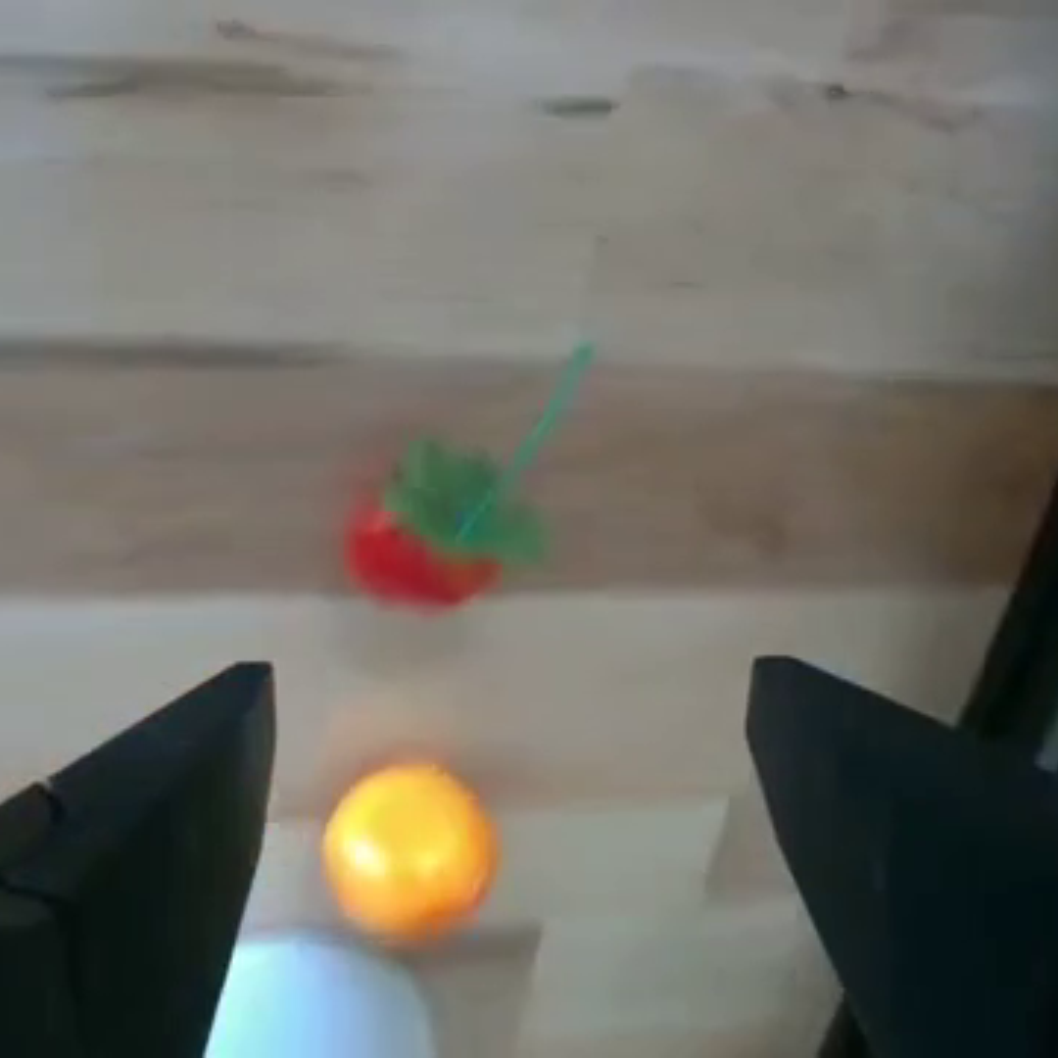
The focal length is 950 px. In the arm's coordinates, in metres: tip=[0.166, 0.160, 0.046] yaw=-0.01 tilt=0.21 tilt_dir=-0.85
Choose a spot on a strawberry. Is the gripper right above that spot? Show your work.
Strawberry: pixel (442, 530)
Spot straight below the gripper: (449, 455)
Offset right in the image ≈ -0.002 m
Offset up in the image ≈ -0.013 m
Image right, in the arm's axes = (cos(yaw), sin(yaw)) = (cos(-0.01), sin(-0.01)) = (1.000, -0.010)
Image up, in the arm's axes = (-sin(yaw), cos(yaw)) = (0.010, 1.000)
Move = offset right × image right + offset up × image up = -0.002 × (1.000, -0.010) + (-0.013) × (0.010, 1.000) = (-0.002, -0.013) m
New position = tip + move = (0.166, 0.160) + (-0.002, -0.013) = (0.164, 0.147) m
Distance to move = √((-0.002)² + (-0.013)²) = 0.013 m
Lined up (within 0.02 m)? 0.013 < 0.02, so yes
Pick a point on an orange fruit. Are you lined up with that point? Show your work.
Orange fruit: pixel (409, 839)
Spot straight below the gripper: (449, 455)
Offset right in the image ≈ -0.010 m
Offset up in the image ≈ -0.063 m
Image right, in the arm's axes = (cos(yaw), sin(yaw)) = (cos(-0.01), sin(-0.01)) = (1.000, -0.010)
Image up, in the arm's axes = (-sin(yaw), cos(yaw)) = (0.010, 1.000)
Move = offset right × image right + offset up × image up = -0.010 × (1.000, -0.010) + (-0.063) × (0.010, 1.000) = (-0.011, -0.063) m
New position = tip + move = (0.166, 0.160) + (-0.011, -0.063) = (0.155, 0.097) m
Distance to move = √((-0.011)² + (-0.063)²) = 0.064 m
Lined up (within 0.02 m)? 0.064 ≥ 0.02, so no
